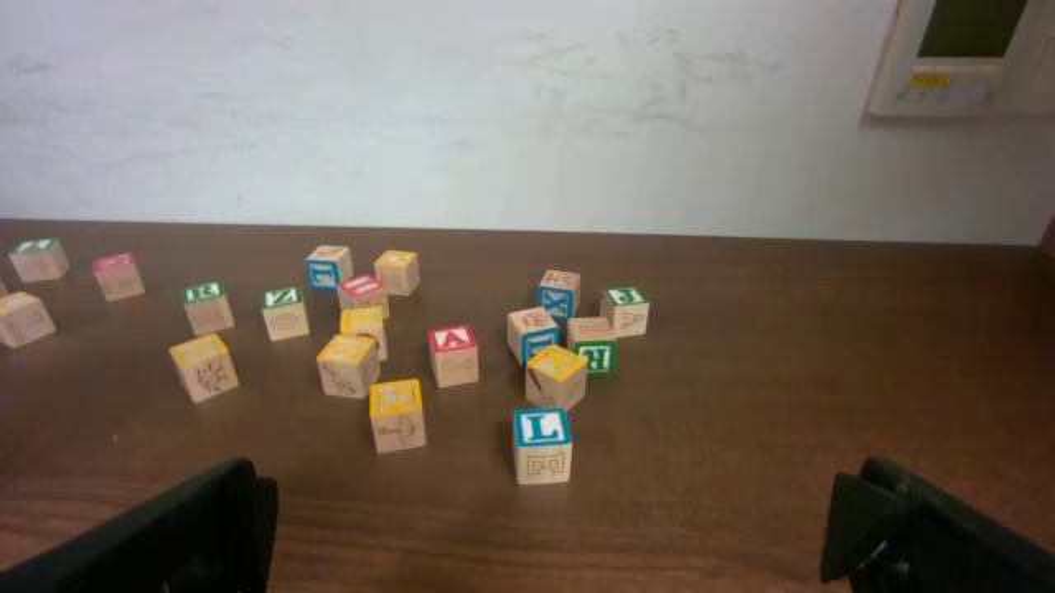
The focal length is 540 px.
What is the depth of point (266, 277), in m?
0.522
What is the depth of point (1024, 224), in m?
0.609
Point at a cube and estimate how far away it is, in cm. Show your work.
Location: (539, 425)
Endpoints: (542, 409), (542, 483)
Size in pixels = 483 − 409 = 74 px
True size ≈ 4.2 cm
Distance from the camera = focal length × true size ÷ size in pixels = 540 × 4.2 ÷ 74 = 30.6 cm
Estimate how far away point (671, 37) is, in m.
0.522
